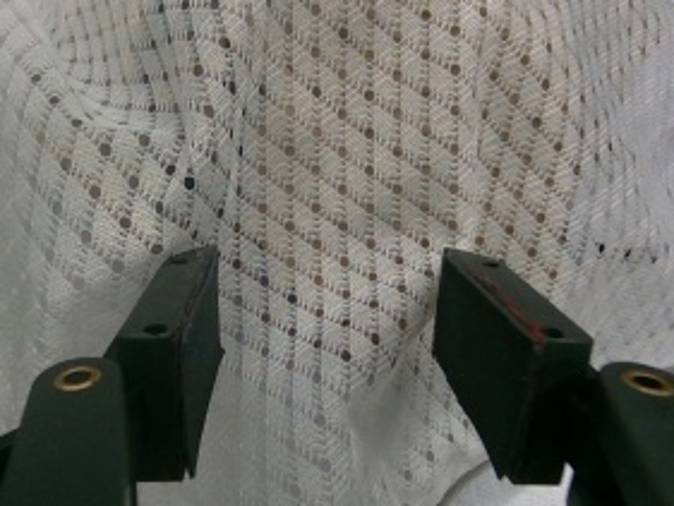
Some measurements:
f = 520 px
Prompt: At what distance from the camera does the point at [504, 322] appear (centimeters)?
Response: Close to 8.1 centimeters.

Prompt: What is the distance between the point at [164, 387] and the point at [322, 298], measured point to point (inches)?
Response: Looks like 2.3 inches.

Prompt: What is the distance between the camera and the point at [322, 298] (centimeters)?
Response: 12.4 centimeters or so.

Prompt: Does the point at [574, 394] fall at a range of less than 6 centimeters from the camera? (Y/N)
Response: N.

